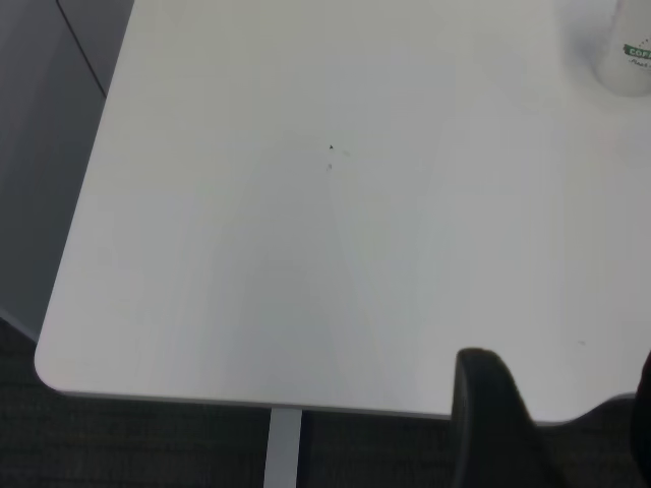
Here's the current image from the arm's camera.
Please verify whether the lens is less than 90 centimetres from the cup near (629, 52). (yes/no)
Yes.
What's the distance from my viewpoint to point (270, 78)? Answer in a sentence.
The depth is 59.7 centimetres.
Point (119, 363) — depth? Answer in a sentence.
Its depth is about 46.8 centimetres.
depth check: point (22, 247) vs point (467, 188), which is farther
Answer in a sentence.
That would be point (22, 247).
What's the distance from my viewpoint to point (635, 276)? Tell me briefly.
Approximately 49.6 centimetres.
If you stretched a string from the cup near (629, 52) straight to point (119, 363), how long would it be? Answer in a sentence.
They're about 48.6 centimetres apart.
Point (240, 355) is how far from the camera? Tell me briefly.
About 47.0 centimetres from the camera.
